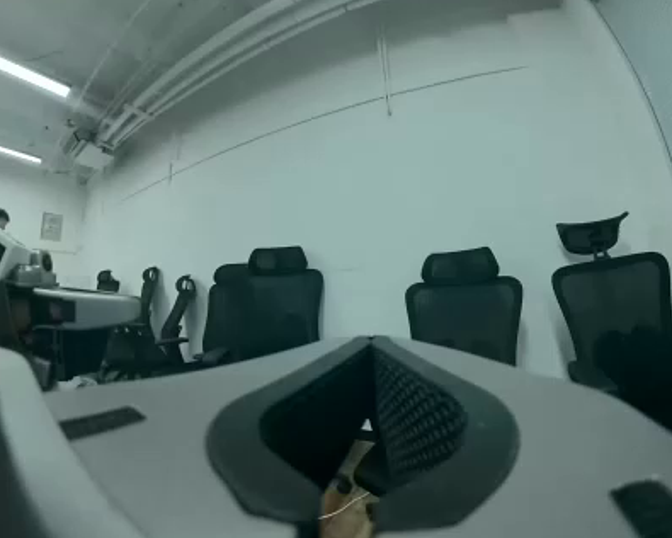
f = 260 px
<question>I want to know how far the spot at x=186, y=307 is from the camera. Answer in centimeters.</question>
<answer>207.7</answer>
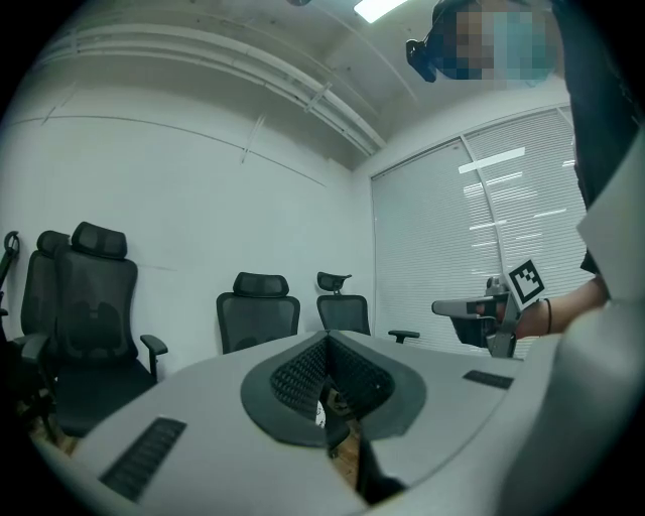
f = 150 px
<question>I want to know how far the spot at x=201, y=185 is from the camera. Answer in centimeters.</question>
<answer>83.5</answer>
